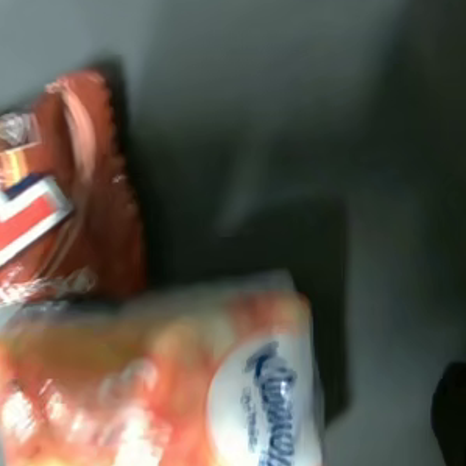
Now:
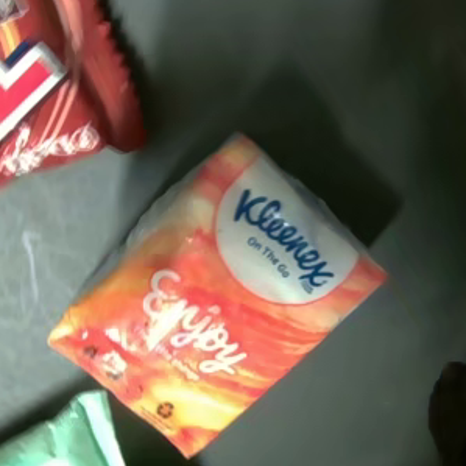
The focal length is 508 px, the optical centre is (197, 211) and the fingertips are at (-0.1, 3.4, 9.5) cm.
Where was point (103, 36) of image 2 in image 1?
[116, 170]
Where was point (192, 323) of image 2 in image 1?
out of view
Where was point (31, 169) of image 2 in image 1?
[16, 303]
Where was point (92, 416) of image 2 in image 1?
out of view
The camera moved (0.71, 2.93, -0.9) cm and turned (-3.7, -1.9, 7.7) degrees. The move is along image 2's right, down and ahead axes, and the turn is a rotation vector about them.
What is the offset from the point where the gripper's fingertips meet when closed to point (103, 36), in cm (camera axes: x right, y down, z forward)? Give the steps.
In image 1: (116, 170)
Lens distortion: small
Without the rotation = (116, 170) rotated by (3.7, 1.9, -7.7) degrees = (126, 147)
Disparity in y = 147 - 36 = 111 px
Pixels from centre = 147 - 211 = -64 px
Depth = (focal length * move down - pixels from centre * move ahead) / disparity = (508 * 2.93 - (-64) * (-0.9)) / 111 = (1488.44 - 57.6) / 111 = 1430.84 / 111 = 12.9 cm
Right of the camera = (x - centre x) * depth / focal length = (103 - 197) * 12.9 / 508 = -2.4 cm
Down from the camera = (y - centre y) * depth / focal length = (36 - 211) * 12.9 / 508 = -4.4 cm
From the fingertips = (right, down, depth) - fingertips = (-2.4, -4.4, 12.9) - (-0.1, 3.4, 9.5) = (-2.3, -7.8, 3.4) cm
Between the fingers? no
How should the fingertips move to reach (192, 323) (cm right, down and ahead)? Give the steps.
In image 1: out of view, so can't triangulate
Depth by eye ~ 11.7 cm
Right of the camera = (x - centre x) * depth / focal length = (192 - 197) * 11.7 / 508 = -0.1 cm
Down from the camera = (y - centre y) * depth / focal length = (323 - 211) * 11.7 / 508 = 2.6 cm
From the fingertips = (right, down, depth) - fingertips = (-0.1, 2.6, 11.7) - (-0.1, 3.4, 9.5) = (0.0, -0.8, 2.2) cm
Between the fingers? no
